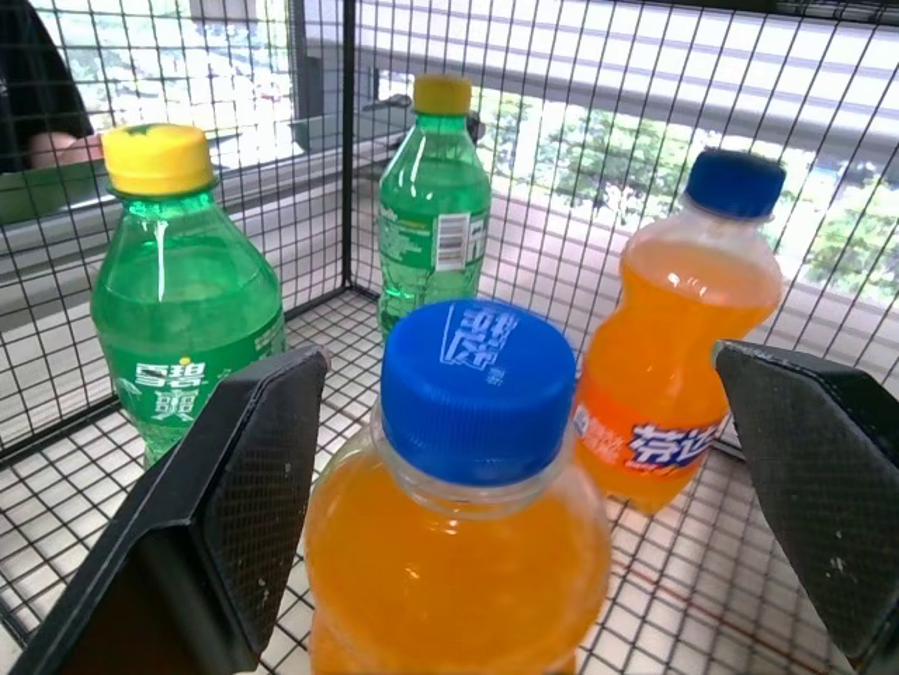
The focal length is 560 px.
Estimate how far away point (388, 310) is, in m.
0.321
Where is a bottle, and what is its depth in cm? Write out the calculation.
Pixel: (186, 301)
Edges: (91, 314), (256, 250)
Span in the image = √((256 - 91)² + (314 - 250)²) = 177 px
True span ≈ 5.6 cm
Distance = focal length × true span / span in the image = 560 × 5.6 / 177 = 17.7 cm
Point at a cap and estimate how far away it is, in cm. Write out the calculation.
Pixel: (475, 371)
Edges: (381, 385), (571, 401)
Span in the image = √((571 - 381)² + (401 - 385)²) = 191 px
True span ≈ 2.8 cm
Distance = focal length × true span / span in the image = 560 × 2.8 / 191 = 8.2 cm
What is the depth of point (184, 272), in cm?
17.2
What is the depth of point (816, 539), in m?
0.074
